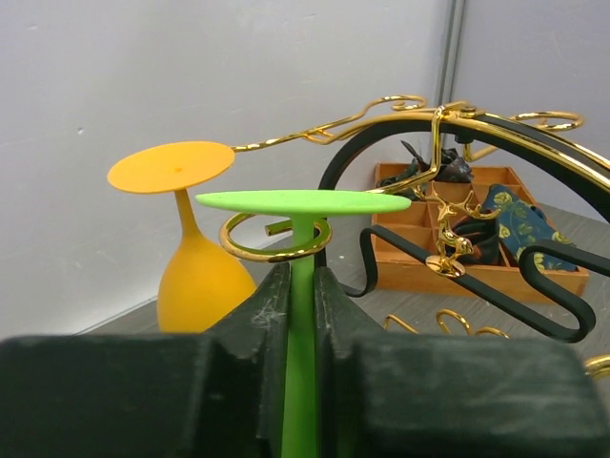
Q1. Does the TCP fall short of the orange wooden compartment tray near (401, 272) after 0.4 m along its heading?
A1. No.

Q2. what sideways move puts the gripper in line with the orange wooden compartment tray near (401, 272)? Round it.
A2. 0.13 m to the right.

